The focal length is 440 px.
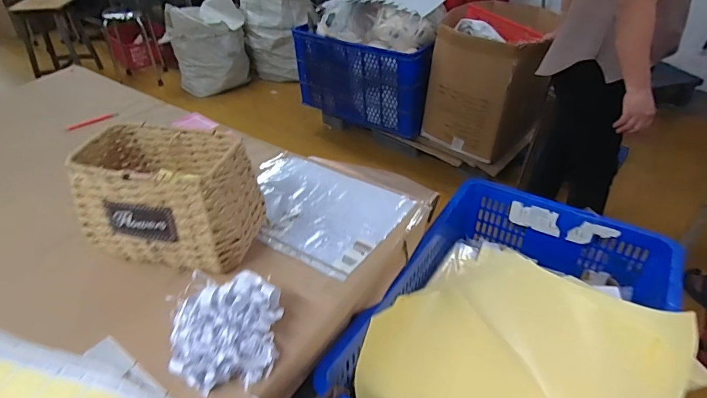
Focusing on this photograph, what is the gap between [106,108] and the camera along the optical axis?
136.5 cm

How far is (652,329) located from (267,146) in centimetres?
73.3

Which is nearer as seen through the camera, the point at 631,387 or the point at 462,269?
the point at 631,387

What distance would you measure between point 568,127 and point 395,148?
936 millimetres

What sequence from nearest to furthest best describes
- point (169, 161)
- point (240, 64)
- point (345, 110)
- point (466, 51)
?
point (169, 161) < point (466, 51) < point (345, 110) < point (240, 64)

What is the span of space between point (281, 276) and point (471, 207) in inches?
20.20

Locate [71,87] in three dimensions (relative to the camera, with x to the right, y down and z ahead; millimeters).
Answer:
(-811, -323, 1276)

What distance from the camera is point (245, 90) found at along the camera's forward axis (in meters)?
2.68

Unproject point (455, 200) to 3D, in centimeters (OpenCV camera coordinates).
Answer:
(20.7, 0.3, 90.2)

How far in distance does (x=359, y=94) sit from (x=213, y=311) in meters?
1.63

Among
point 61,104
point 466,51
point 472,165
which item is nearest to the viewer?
point 61,104

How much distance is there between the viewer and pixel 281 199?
2.623 ft

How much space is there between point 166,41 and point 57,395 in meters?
2.34

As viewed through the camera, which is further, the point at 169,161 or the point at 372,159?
the point at 372,159

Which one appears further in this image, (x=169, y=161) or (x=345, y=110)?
(x=345, y=110)

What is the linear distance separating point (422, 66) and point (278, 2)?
106.2 cm

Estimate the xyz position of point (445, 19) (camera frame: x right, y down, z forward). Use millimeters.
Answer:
(377, -734, 1808)

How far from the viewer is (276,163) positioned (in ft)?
2.93

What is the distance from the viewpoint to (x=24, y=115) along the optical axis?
1.27 metres

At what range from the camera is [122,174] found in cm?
57.2

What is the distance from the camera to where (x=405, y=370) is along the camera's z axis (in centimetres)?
74.6

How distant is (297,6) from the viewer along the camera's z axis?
252.0 cm

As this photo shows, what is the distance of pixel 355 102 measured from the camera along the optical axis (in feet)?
6.84
